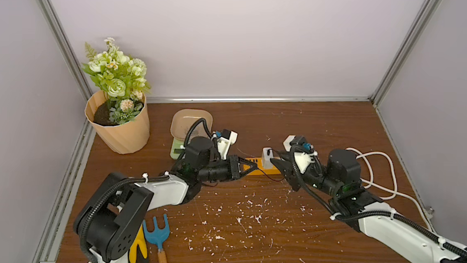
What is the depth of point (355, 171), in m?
0.63
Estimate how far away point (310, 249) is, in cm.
85.6
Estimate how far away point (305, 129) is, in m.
1.14
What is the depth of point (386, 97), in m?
1.21
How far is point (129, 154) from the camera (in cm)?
105.6
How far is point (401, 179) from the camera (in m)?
1.01
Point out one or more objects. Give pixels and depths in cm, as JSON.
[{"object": "yellow black garden glove", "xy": [140, 244], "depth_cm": 84.7}, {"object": "green white artificial flowers", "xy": [122, 80], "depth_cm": 92.0}, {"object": "blue garden fork", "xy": [157, 234], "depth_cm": 87.0}, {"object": "beige flower pot", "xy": [122, 122], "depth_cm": 92.1}]
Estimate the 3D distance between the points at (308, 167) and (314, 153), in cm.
6.7
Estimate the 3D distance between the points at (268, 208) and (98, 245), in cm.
57.0
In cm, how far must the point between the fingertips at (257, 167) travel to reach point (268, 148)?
11.9
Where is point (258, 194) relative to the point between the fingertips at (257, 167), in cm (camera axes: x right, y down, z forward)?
1.6, 10.0, 9.9
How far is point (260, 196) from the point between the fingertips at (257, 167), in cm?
14.6
